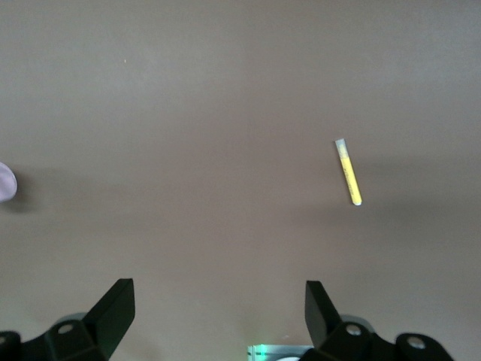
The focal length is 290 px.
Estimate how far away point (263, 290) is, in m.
0.63
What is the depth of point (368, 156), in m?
0.54
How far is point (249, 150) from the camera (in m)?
0.55
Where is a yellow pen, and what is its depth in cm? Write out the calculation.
Location: (347, 172)
Edge pixels: (339, 139), (358, 205)
Size in the image = √((358 − 339)² + (205 − 139)²) = 69 px
Real size ≈ 13.5 cm
Depth = focal length × real size ÷ size in the image = 290 × 13.5 ÷ 69 = 56.7 cm
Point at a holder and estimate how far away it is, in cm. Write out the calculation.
Location: (5, 182)
Edge pixels: (9, 168), (9, 200)
Size in the image = 200 − 168 = 32 px
Real size ≈ 6.6 cm
Depth = focal length × real size ÷ size in the image = 290 × 6.6 ÷ 32 = 59.8 cm
